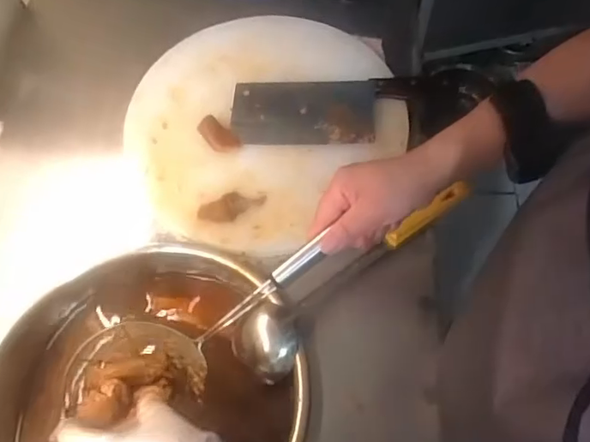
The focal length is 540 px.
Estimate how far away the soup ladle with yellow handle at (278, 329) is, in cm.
63.2
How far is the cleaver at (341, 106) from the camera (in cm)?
71.2
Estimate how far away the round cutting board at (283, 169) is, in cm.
71.8
